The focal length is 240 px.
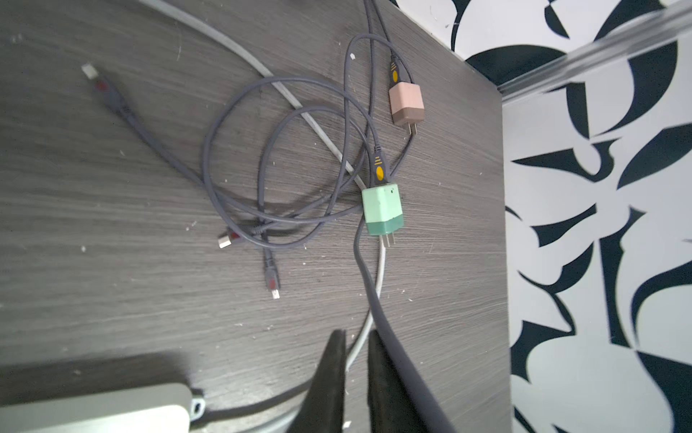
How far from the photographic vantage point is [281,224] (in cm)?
22.7

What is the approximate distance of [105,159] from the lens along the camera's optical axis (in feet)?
0.526

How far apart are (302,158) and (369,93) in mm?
131

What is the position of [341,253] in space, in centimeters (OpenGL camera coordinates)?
(-1.2, -4.6, -26.4)

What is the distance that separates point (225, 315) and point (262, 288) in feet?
0.111

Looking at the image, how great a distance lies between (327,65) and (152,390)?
0.299m

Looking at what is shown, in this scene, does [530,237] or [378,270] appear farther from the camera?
[530,237]

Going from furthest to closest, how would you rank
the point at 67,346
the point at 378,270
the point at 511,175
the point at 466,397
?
the point at 511,175, the point at 466,397, the point at 378,270, the point at 67,346

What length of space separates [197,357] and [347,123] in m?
0.236

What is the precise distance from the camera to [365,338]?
0.891 ft

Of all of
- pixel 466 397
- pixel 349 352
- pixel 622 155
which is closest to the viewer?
pixel 349 352

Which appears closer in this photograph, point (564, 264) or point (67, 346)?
point (67, 346)

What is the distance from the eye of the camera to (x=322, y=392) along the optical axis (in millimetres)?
63

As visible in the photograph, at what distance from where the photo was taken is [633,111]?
0.413m

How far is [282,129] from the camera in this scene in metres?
0.231

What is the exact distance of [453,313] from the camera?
1.244 feet

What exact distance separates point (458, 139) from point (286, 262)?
35.7 centimetres

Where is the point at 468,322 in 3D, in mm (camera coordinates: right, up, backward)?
(194, -177, -403)

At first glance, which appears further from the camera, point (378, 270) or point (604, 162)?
point (604, 162)

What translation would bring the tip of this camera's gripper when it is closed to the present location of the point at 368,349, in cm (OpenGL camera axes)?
(0.6, 0.4, 1.0)

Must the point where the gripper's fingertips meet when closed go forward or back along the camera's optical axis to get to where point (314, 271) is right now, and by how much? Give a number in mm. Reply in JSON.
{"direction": "forward", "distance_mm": 149}

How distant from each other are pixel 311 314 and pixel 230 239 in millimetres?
103

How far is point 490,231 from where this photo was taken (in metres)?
0.470

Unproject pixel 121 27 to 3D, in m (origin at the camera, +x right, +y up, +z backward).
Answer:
(-0.163, 0.119, -0.170)

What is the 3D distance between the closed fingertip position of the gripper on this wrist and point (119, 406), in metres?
0.151

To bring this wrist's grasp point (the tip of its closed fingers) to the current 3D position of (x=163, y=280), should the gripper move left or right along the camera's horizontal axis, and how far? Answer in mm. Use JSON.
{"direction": "left", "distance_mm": 136}

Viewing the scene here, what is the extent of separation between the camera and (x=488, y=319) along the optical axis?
44.1cm
